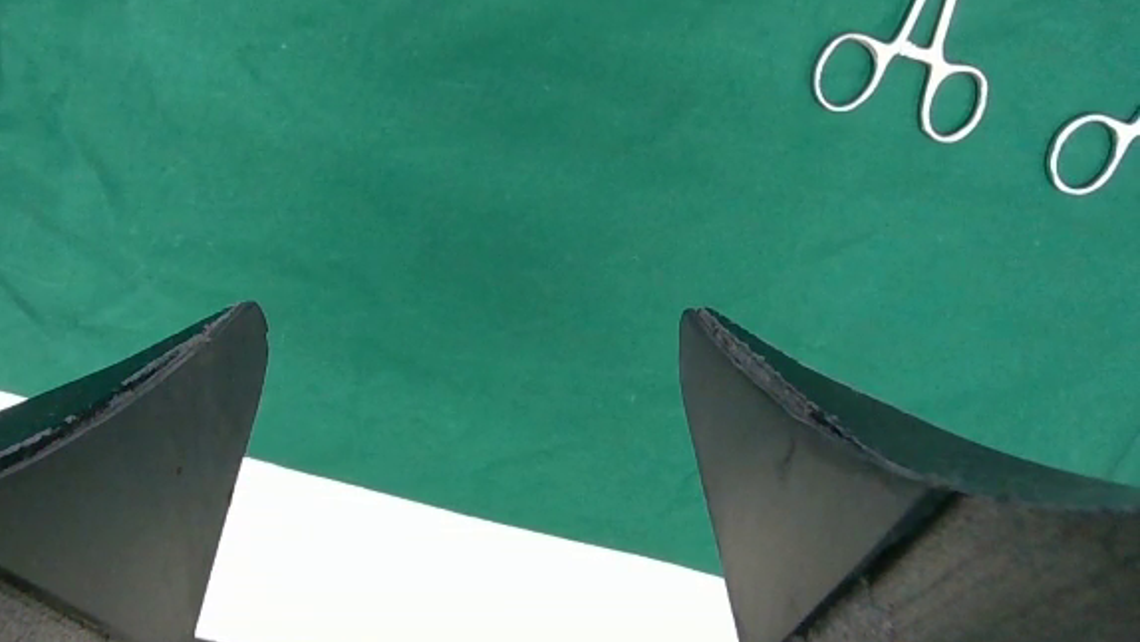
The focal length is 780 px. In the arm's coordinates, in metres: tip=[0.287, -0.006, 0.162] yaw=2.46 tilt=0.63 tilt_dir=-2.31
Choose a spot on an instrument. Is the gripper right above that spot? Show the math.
Instrument: pixel (1125, 134)
Spot straight below the gripper: (475, 176)
Offset right in the picture: about 0.245 m
Offset up in the picture: about 0.017 m
Picture right, in the arm's axes = (cos(yaw), sin(yaw)) = (cos(2.46), sin(2.46)) = (-0.777, 0.630)
Picture up, in the arm's axes = (-sin(yaw), cos(yaw)) = (-0.630, -0.777)
Move = offset right * picture right + offset up * picture up = 0.245 * (-0.777, 0.630) + 0.017 * (-0.630, -0.777) = (-0.201, 0.141) m
New position = tip + move = (0.287, -0.006) + (-0.201, 0.141) = (0.086, 0.135) m
Length of the move = sqrt((-0.201)^2 + 0.141^2) = 0.246 m
Lined up (within 0.02 m)? 0.246 >= 0.02, so no
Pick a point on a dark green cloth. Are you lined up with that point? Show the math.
Dark green cloth: pixel (414, 48)
Spot straight below the gripper: (475, 176)
Offset right in the picture: about -0.022 m
Offset up in the picture: about 0.046 m
Picture right, in the arm's axes = (cos(yaw), sin(yaw)) = (cos(2.46), sin(2.46)) = (-0.777, 0.630)
Picture up, in the arm's axes = (-sin(yaw), cos(yaw)) = (-0.630, -0.777)
Move = offset right * picture right + offset up * picture up = -0.022 * (-0.777, 0.630) + 0.046 * (-0.630, -0.777) = (-0.012, -0.050) m
New position = tip + move = (0.287, -0.006) + (-0.012, -0.050) = (0.275, -0.056) m
Length of the move = sqrt((-0.012)^2 + (-0.050)^2) = 0.051 m
Lined up (within 0.02 m)? 0.051 >= 0.02, so no
